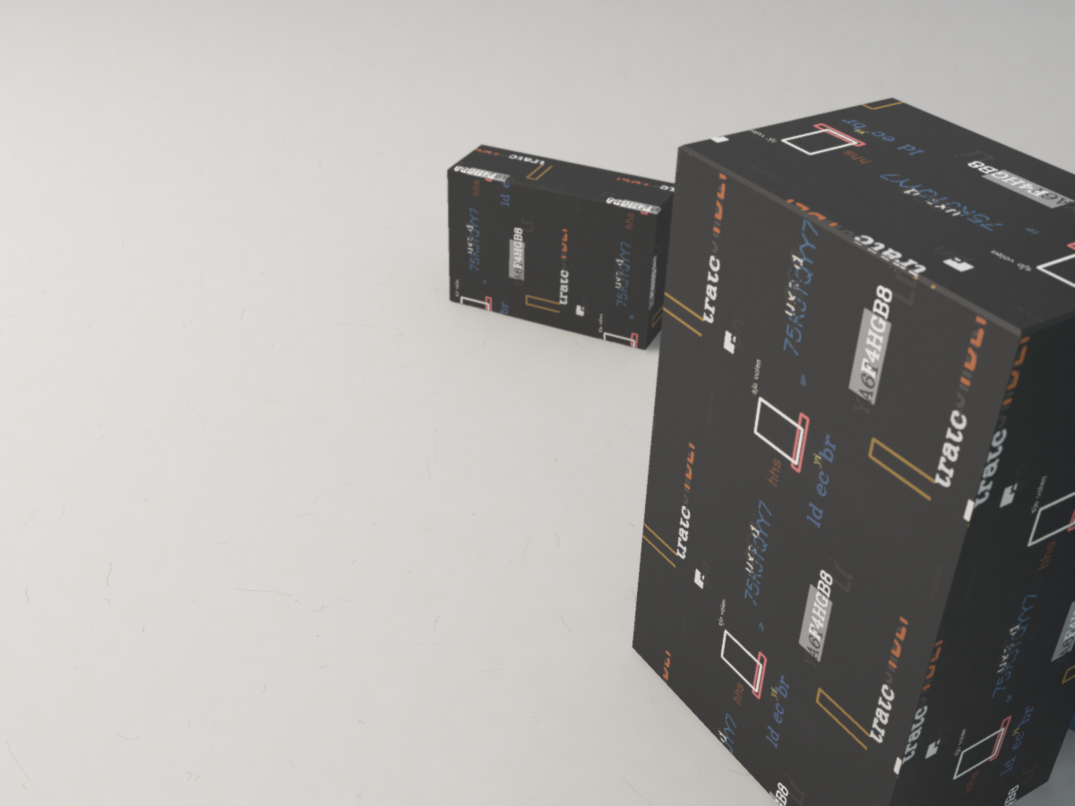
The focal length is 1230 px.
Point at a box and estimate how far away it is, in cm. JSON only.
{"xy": [559, 244], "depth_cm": 49.7}
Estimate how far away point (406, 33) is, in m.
0.855
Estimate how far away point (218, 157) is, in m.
0.665
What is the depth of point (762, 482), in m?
0.284
